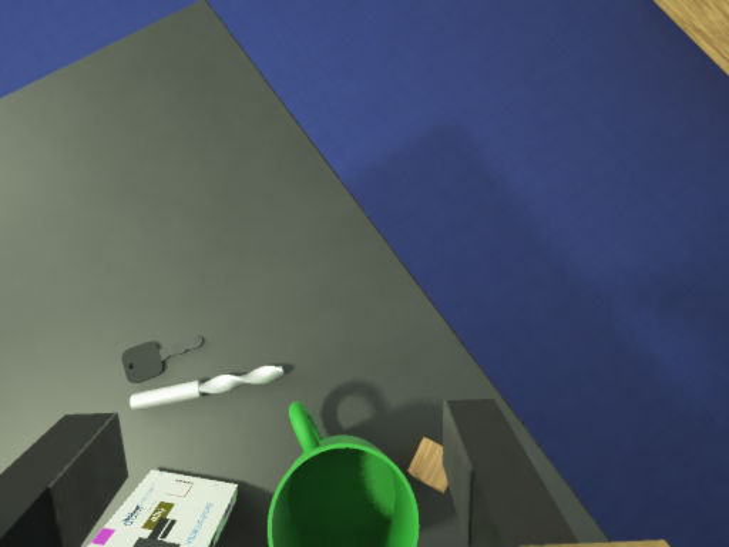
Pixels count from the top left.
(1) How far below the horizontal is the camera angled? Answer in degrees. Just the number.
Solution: 74
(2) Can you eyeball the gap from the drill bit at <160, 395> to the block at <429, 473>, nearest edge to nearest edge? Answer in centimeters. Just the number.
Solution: 11
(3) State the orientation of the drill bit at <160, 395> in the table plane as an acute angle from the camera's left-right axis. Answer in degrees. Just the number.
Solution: 12
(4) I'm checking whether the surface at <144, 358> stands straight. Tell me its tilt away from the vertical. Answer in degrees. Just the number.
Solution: 90
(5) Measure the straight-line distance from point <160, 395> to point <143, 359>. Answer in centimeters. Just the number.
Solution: 3
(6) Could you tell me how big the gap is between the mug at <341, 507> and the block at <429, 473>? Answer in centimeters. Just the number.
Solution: 1
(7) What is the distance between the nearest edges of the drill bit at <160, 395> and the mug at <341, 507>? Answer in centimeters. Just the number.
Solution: 3
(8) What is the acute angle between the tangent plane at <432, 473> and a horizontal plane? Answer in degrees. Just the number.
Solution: 1
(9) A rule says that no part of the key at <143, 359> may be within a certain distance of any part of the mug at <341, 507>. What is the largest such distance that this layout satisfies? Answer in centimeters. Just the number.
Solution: 9
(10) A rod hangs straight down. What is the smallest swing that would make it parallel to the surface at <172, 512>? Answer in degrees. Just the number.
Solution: 23
